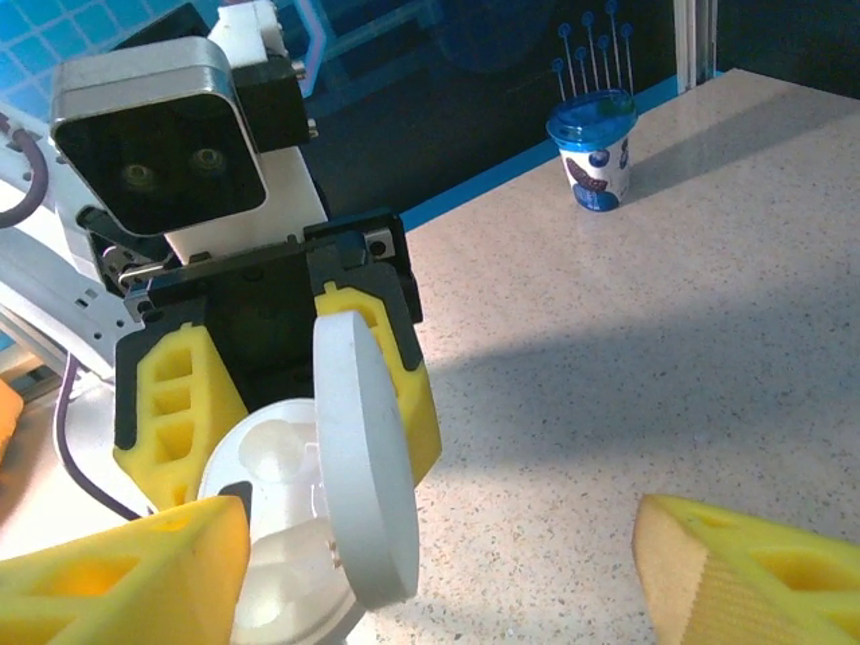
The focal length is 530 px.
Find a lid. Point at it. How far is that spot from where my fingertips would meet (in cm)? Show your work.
Where the fingertips would meet: pixel (439, 523), depth ~ 9.3 cm
Lid: pixel (589, 121), depth ~ 56.7 cm
Forward = object depth - fingertip depth = 56.7 - 9.3 = 47.4 cm
Right of the fingertips ~ 16.9 cm
Down from the fingertips ~ -25.8 cm
Straight-line distance = sqrt(forward**2 + right**2 + down**2) = sqrt(47.4**2 + 16.9**2 + (-25.8)**2) = 56.6 cm
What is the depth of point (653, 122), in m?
0.714
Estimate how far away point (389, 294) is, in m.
0.159
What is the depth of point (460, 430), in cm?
46.5
